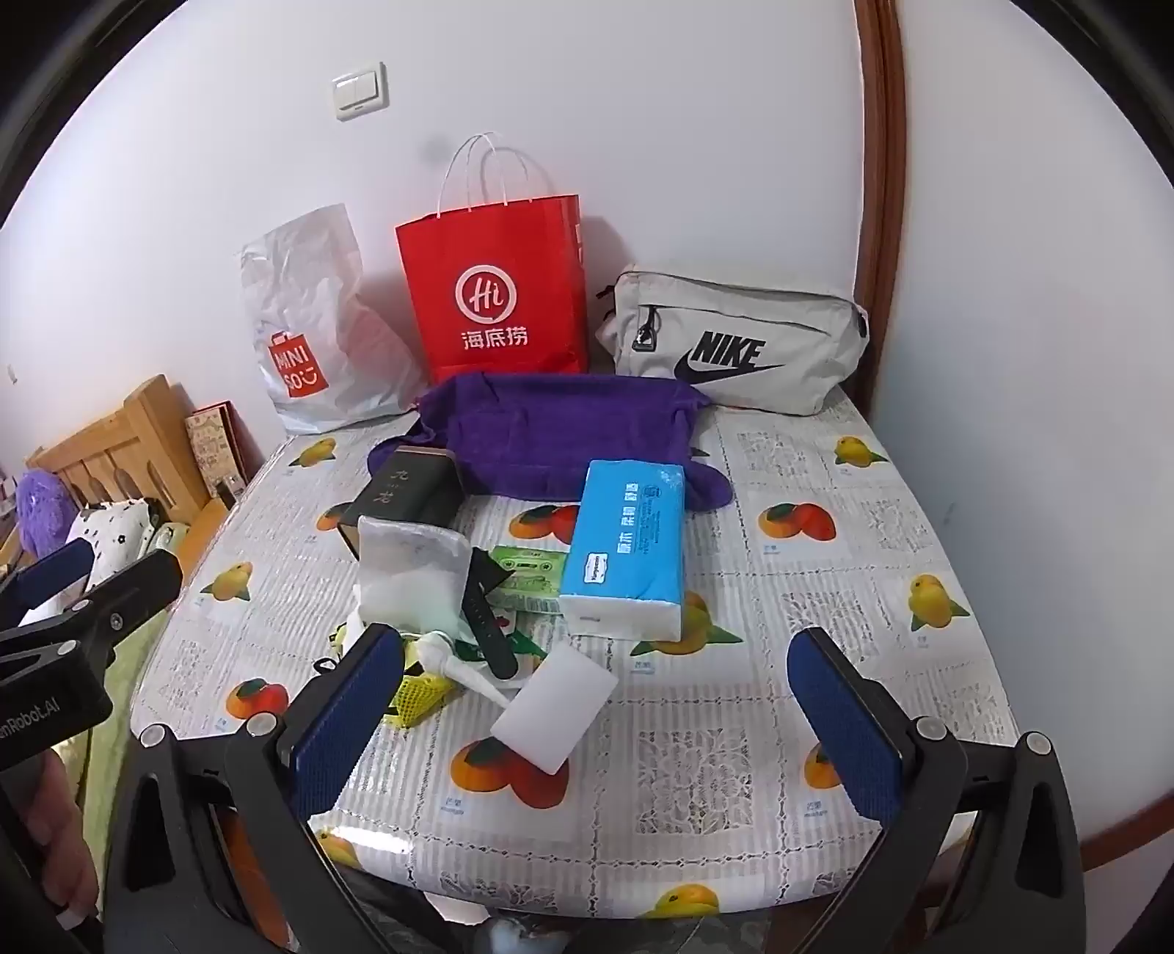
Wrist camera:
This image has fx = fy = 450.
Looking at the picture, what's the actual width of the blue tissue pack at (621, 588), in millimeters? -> The physical width of the blue tissue pack at (621, 588) comes out to 86 mm.
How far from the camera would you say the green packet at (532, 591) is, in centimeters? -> The green packet at (532, 591) lies at roughly 35.3 cm from the camera.
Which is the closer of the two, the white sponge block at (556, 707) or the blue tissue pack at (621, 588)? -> Of the two, the white sponge block at (556, 707) and the blue tissue pack at (621, 588), the one nearest the camera is the white sponge block.
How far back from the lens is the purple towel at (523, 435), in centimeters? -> The estimated depth of the purple towel at (523, 435) from the camera is 55.6 cm.
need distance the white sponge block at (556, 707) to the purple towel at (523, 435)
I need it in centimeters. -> The 3D distance between the white sponge block at (556, 707) and the purple towel at (523, 435) comes to 36.3 cm.
